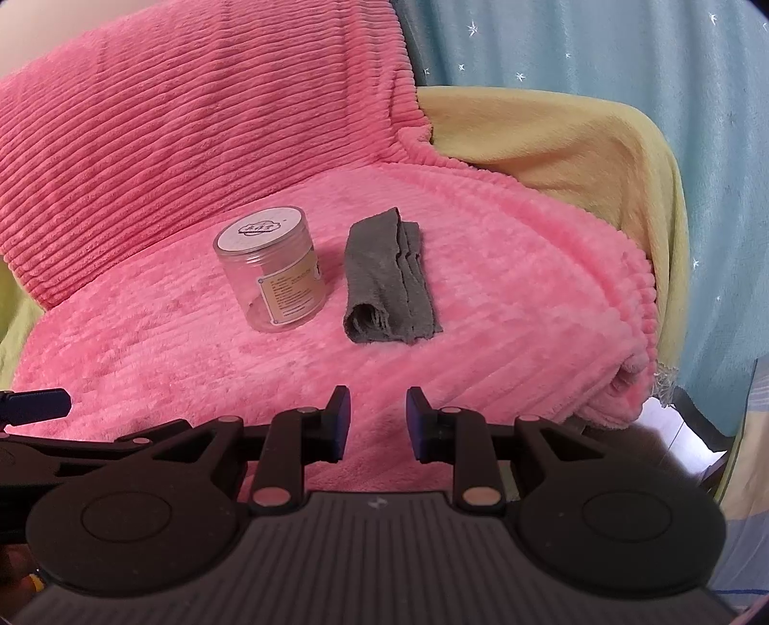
Operator: In this picture, how far from the camera is the blue star-patterned curtain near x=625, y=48? In centimetres, please. Just the number.
Robot: 34.2
Operator: In this picture, how far from the camera is the cloth? In centimetres, please. Just the number.
Robot: 29.2
Operator: In this picture, how far from the camera is the jar? In centimetres, please. Just the number.
Robot: 27.8
Operator: Across, is the jar bigger than 20 cm? Write 1 for yes and 0 for no.
Robot: 0
